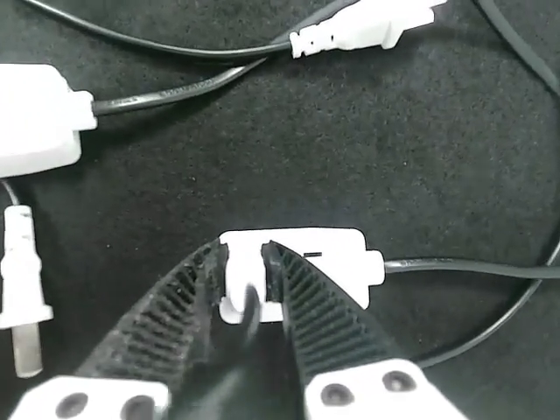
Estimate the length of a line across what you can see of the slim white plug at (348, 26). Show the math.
Physical size ≈ 5.0 cm
Opposite edges: (292, 33), (433, 18)
Size in the image = sqrt((433 - 292)^2 + (33 - 18)^2) = 142 px
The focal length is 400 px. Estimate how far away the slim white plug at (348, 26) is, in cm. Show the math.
Depth = focal length * physical size / size in the image = 400 * 5.0 / 142 = 14.1 cm
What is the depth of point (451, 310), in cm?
15.1
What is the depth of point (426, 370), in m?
0.150
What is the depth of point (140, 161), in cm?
13.8
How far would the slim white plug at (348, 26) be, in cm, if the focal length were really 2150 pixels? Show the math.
Depth = focal length * physical size / size in the image = 2150 * 5.0 / 142 = 75.7 cm
